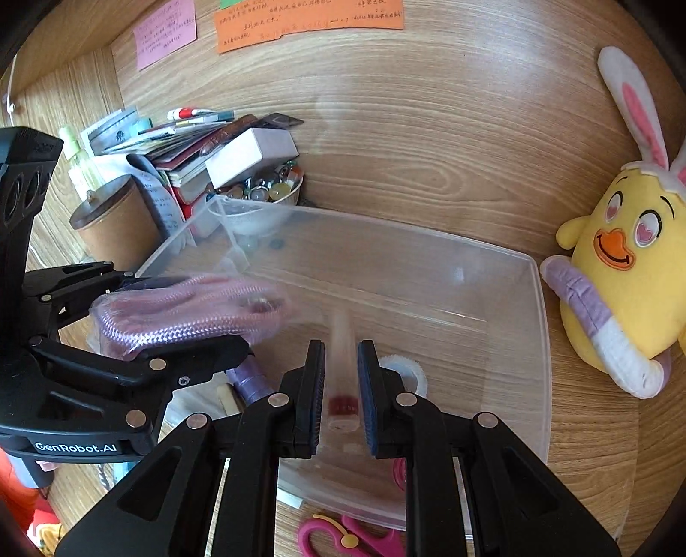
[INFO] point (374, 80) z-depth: 7.4in
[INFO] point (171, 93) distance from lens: 9.6in
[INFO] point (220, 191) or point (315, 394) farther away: Point (220, 191)
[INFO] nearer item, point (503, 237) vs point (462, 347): Point (462, 347)
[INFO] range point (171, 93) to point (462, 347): 18.2in
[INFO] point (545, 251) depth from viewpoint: 9.1in
